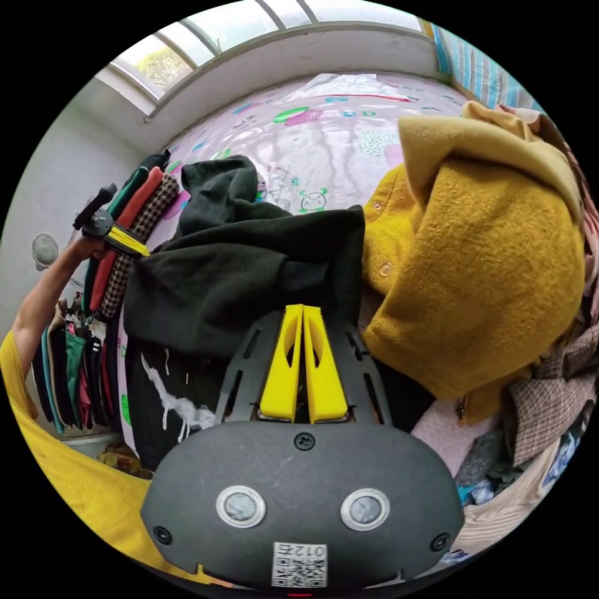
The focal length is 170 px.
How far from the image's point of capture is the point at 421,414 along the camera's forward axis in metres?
0.174

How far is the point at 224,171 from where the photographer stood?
1.200 ft

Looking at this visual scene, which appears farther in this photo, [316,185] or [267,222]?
[316,185]

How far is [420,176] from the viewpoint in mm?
101

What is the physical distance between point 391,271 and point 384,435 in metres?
0.162

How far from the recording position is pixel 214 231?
0.247m

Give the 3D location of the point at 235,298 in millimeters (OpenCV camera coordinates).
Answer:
(-84, -8, 220)

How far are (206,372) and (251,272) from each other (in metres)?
0.203

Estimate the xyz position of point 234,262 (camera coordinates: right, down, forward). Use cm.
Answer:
(-9.5, -6.2, 24.0)

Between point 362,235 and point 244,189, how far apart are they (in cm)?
24.8

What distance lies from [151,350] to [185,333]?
0.676 ft

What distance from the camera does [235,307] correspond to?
223mm

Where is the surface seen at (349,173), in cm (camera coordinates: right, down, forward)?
(10.2, -26.1, 28.1)

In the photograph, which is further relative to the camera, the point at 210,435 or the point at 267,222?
the point at 267,222

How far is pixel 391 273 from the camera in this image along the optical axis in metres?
0.166

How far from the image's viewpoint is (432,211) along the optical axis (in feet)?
0.294

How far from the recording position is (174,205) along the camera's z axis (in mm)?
480

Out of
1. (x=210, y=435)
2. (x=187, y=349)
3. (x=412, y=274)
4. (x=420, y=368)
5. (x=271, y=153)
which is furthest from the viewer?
(x=271, y=153)

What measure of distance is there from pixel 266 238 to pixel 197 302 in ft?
0.530

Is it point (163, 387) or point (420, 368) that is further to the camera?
point (163, 387)

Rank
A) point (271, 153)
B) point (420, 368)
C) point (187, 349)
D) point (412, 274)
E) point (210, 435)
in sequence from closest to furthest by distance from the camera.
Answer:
point (210, 435) < point (412, 274) < point (420, 368) < point (187, 349) < point (271, 153)

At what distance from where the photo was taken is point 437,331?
0.403 ft

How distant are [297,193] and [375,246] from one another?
0.216 metres
